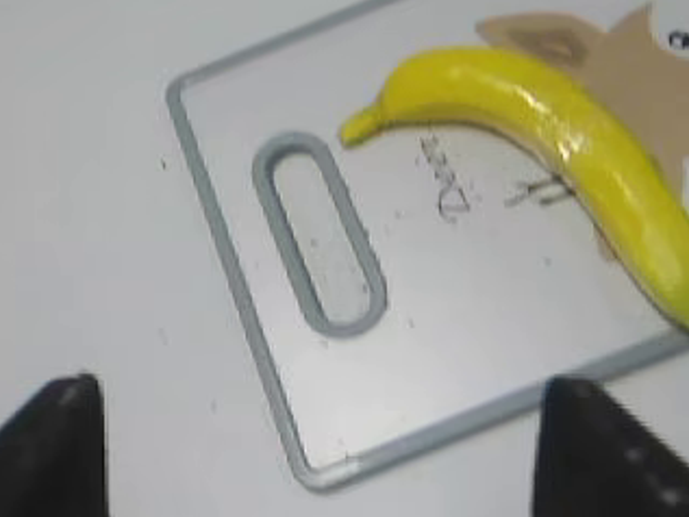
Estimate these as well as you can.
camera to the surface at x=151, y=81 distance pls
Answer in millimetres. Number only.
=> 536
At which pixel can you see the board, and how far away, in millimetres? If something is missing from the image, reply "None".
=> x=316, y=435, 456 mm
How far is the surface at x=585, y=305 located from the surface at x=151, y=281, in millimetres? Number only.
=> 195
